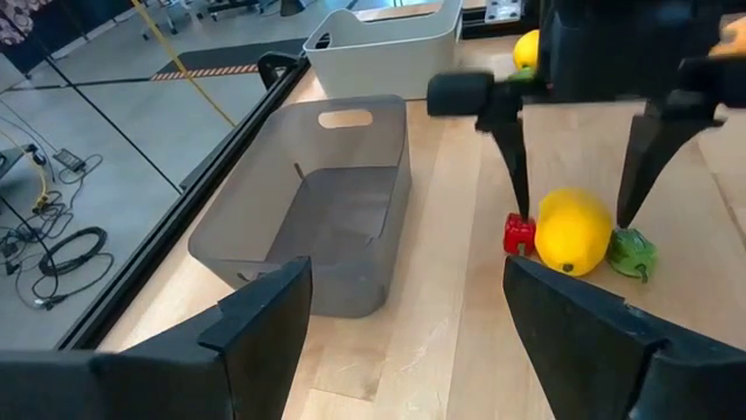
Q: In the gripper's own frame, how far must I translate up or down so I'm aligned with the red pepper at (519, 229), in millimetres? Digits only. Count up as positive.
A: -52
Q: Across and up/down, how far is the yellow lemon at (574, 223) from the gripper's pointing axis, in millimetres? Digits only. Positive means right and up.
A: 122, -37
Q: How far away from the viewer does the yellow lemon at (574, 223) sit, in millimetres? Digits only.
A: 253
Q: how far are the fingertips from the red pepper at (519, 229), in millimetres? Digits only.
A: 200
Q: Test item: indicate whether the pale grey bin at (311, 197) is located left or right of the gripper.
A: left
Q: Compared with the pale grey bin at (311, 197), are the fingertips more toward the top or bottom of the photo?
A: bottom
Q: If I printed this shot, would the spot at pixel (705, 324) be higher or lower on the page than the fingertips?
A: lower
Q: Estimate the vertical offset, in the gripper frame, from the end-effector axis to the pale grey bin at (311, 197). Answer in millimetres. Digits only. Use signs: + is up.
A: -65
